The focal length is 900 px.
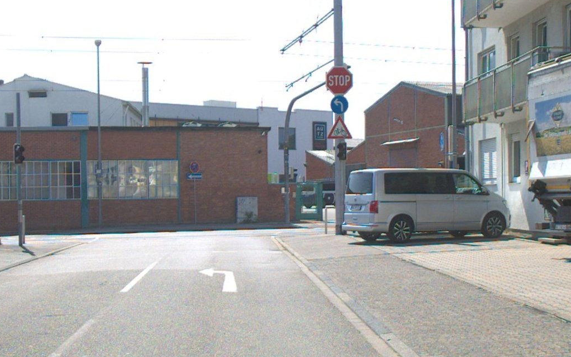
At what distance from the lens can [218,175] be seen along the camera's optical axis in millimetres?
49272

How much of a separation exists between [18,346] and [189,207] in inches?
1570

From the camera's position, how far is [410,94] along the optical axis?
216ft

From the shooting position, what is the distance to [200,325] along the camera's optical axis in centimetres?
1053

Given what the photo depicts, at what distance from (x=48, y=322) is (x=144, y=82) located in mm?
39033

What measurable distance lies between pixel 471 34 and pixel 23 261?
17072 millimetres

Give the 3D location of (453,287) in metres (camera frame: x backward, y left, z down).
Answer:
(-13.46, -2.51, 1.56)

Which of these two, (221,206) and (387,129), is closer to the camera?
(221,206)

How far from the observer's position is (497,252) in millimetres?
19083

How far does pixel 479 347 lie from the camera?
28.3ft

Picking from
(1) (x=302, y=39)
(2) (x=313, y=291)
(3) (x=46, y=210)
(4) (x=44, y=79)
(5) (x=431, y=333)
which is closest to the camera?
(5) (x=431, y=333)

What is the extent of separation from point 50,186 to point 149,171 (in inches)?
208

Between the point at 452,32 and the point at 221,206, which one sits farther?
the point at 221,206

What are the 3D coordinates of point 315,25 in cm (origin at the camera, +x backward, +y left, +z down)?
(-3228, -107, -520)

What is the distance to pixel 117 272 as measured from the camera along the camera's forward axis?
17.4m

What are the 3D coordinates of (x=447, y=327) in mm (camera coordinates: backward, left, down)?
(-9928, -1793, 1568)

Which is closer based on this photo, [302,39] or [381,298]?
[381,298]

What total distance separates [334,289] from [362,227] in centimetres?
994

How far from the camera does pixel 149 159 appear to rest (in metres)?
48.2

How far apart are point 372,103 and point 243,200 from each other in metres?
25.0

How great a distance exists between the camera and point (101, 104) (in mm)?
63168

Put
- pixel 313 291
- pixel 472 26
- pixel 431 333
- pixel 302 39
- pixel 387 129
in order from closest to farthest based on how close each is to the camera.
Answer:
1. pixel 431 333
2. pixel 313 291
3. pixel 472 26
4. pixel 302 39
5. pixel 387 129

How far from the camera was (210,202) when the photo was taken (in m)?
49.2
